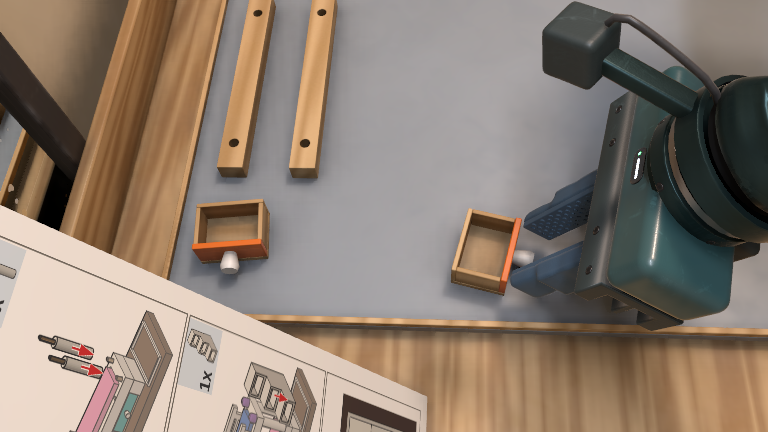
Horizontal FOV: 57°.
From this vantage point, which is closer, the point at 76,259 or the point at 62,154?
the point at 76,259

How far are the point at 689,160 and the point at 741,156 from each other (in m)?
0.020

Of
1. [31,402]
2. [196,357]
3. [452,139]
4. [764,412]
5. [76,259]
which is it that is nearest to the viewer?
[31,402]

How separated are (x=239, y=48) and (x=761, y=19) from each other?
394 millimetres

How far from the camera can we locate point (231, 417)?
0.936 ft

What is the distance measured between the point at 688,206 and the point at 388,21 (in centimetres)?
32.5

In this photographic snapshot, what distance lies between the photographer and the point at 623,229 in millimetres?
306

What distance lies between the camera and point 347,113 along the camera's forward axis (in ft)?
1.676

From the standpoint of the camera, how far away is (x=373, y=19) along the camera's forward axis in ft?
1.810

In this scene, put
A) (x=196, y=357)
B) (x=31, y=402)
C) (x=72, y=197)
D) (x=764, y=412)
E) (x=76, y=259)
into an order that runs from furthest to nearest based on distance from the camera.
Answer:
(x=72, y=197)
(x=764, y=412)
(x=196, y=357)
(x=76, y=259)
(x=31, y=402)

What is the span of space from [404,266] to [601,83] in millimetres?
200

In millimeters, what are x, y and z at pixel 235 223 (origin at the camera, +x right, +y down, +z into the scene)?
(-99, 5, 470)

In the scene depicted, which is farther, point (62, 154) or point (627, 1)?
point (627, 1)

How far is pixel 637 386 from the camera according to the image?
41.3cm

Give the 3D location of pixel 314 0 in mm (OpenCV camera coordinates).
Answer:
(-54, -167, 547)

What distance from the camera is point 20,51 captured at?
44.2 cm

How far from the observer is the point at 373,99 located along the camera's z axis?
515 millimetres

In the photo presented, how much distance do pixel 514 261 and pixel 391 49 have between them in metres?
0.201

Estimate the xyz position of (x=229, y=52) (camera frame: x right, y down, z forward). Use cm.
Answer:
(-12.0, -12.7, 54.6)

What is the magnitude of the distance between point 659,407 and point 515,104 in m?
0.223

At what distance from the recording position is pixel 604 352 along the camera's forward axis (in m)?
0.424

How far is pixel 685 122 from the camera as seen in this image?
0.918 ft

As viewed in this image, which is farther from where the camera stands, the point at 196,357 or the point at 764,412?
the point at 764,412
